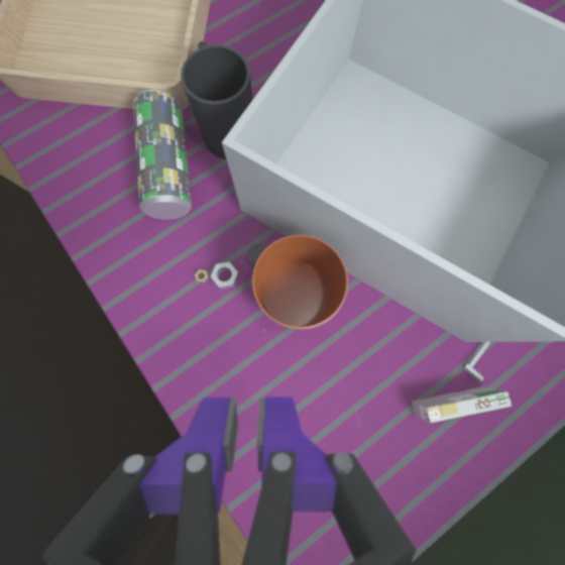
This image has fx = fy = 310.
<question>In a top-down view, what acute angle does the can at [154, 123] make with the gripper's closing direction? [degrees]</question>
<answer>82</answer>
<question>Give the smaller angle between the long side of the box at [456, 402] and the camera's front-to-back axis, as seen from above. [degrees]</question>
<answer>77</answer>
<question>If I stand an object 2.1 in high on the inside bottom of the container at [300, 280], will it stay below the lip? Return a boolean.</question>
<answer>True</answer>
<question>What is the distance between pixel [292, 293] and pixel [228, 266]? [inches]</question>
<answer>3.0</answer>
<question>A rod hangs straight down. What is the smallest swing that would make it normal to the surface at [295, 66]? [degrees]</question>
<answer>89</answer>
